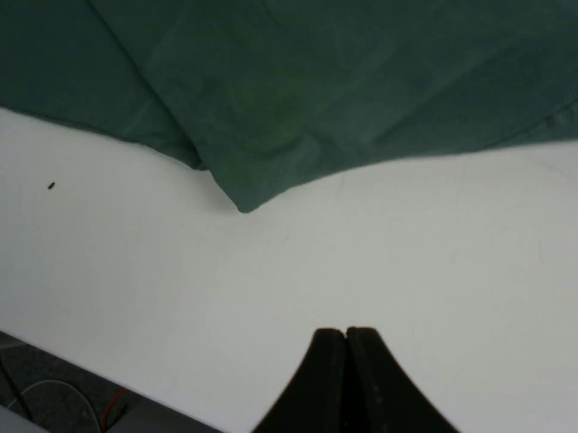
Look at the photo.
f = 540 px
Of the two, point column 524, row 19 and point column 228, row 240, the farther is point column 228, row 240.
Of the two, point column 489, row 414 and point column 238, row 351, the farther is point column 238, row 351.
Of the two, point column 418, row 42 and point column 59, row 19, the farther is point column 59, row 19.
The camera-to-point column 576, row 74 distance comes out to 255 millimeters.
